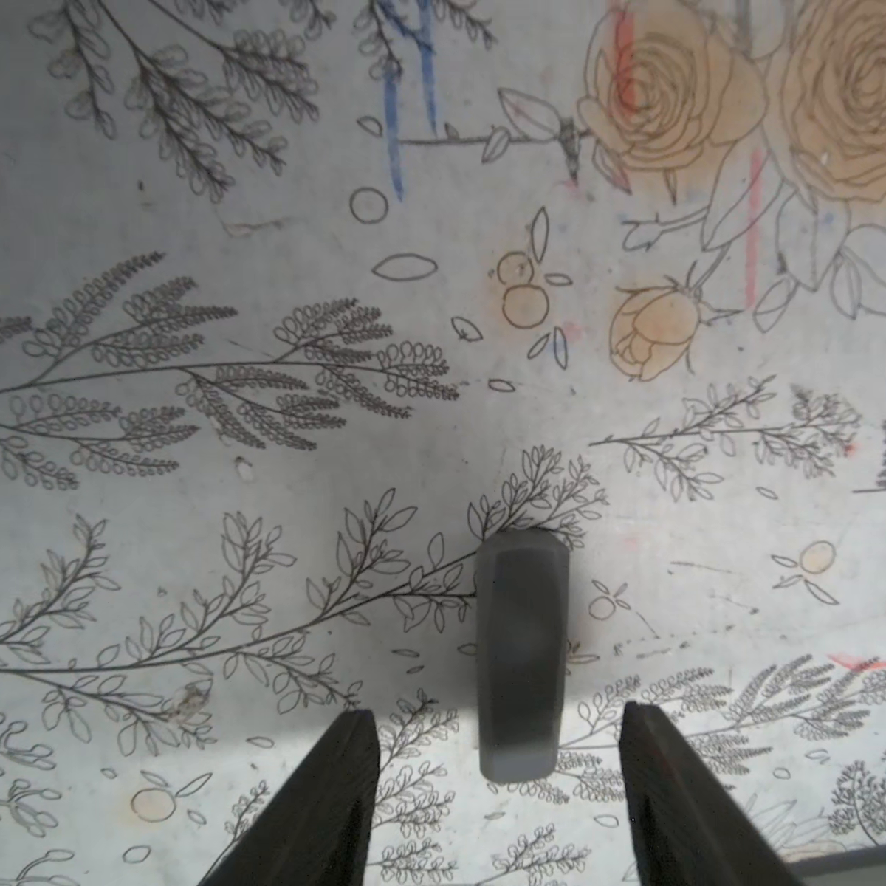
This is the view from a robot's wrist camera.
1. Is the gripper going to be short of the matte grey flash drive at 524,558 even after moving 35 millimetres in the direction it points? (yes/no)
No
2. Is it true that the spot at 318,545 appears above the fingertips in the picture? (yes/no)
Yes
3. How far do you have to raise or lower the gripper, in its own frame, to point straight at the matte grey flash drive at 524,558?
23 millimetres up
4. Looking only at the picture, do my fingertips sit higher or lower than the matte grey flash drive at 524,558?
Lower
